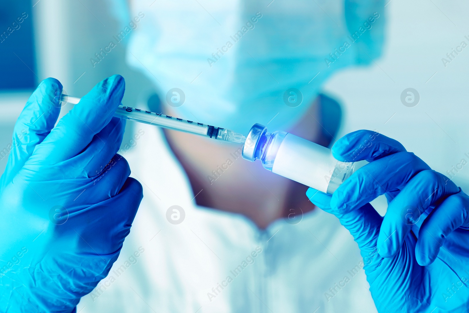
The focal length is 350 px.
Prompt: What's the overall length of the glass vial?
Response: That's around 2.1 inches.

Prompt: Quick check: width of the glass vial?
Response: 0.8 inches or so.

Prompt: What's the syringe's width?
Response: 0.3 inches or so.

Prompt: Let me know the length of the vial metal cap.
Response: 0.8 inches or so.

Prompt: The glass vial and the syringe: which of them is farther from the lens?
Response: The syringe is the farther one.

Prompt: Give an estimate of the overall length of the syringe.
Response: Best guess, 4.3 inches.

